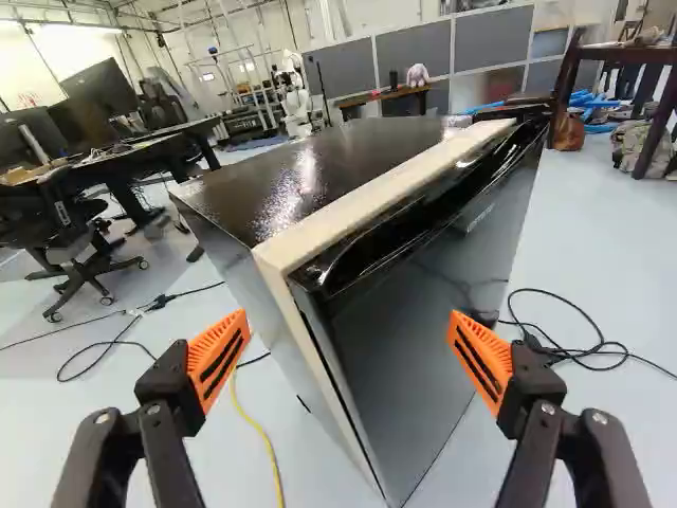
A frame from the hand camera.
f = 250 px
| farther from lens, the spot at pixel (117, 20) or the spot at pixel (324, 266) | the spot at pixel (117, 20) |
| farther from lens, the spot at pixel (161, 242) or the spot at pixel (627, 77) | the spot at pixel (627, 77) |
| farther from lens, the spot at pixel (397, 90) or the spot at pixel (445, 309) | the spot at pixel (397, 90) |
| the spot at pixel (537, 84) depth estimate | 2.92 meters |
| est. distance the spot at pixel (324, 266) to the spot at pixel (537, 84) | 4.16 meters |
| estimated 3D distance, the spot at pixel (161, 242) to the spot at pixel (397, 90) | 2.83 meters |
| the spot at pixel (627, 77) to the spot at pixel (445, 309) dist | 4.33 meters |
